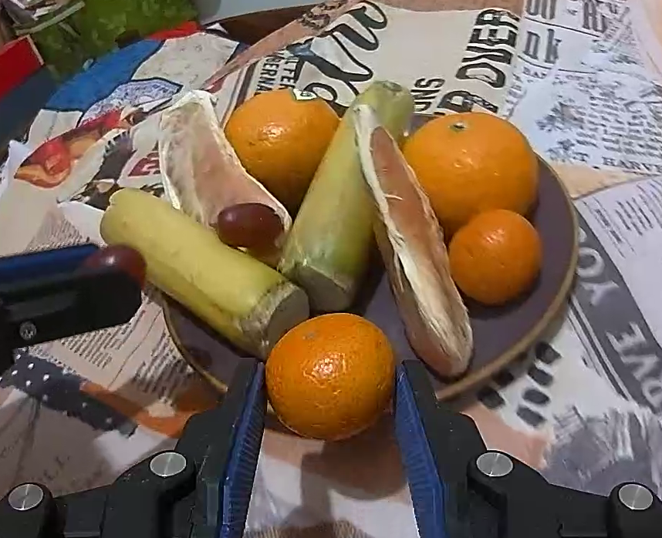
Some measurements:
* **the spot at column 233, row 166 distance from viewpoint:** 8.7 inches.
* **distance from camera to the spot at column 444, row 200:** 7.6 inches.
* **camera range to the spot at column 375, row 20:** 16.2 inches.
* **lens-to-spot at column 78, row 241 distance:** 10.8 inches.
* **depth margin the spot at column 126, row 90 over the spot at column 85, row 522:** 31.7 inches.
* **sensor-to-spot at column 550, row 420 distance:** 5.8 inches.
